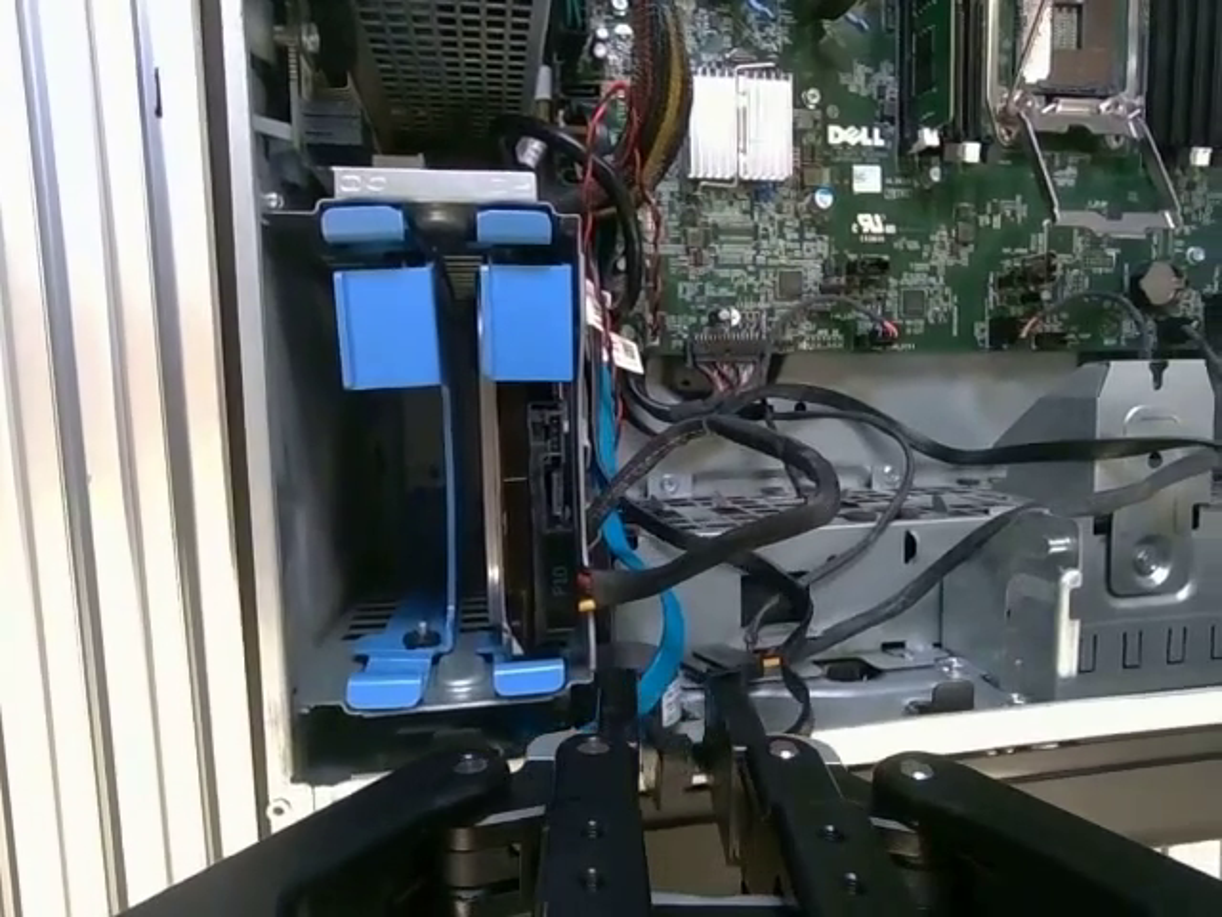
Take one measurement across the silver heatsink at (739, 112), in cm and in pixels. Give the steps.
Physical span ≈ 4.5 cm
Opposite edges: (739, 67), (739, 178)
Span in the image = 178 - 67 = 111 px
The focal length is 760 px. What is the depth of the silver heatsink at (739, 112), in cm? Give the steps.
Depth = focal length × physical span / span in the image = 760 × 4.5 / 111 = 30.8 cm
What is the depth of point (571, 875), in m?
0.082
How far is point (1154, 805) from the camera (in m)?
0.197
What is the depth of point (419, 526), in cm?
30.8
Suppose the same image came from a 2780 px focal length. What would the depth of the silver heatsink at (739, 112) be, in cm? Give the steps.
Depth = focal length × physical span / span in the image = 2780 × 4.5 / 111 = 112.7 cm
